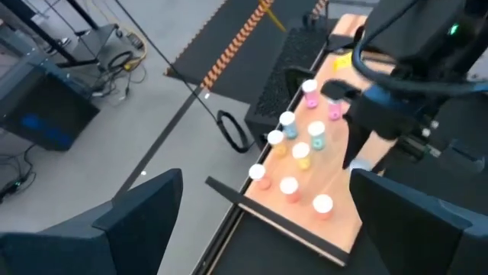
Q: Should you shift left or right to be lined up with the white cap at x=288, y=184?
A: Right, as far as I can tell.
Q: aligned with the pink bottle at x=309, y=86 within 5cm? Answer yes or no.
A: no
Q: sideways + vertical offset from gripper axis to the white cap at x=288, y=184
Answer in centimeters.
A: Shift 5.6cm to the right and 14.2cm down.
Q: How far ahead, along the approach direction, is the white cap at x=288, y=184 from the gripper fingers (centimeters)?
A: Approx. 24.3cm.
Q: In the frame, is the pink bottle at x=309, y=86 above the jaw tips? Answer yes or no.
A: Yes.
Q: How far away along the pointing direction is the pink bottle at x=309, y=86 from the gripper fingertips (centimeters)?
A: Still 37.9cm.
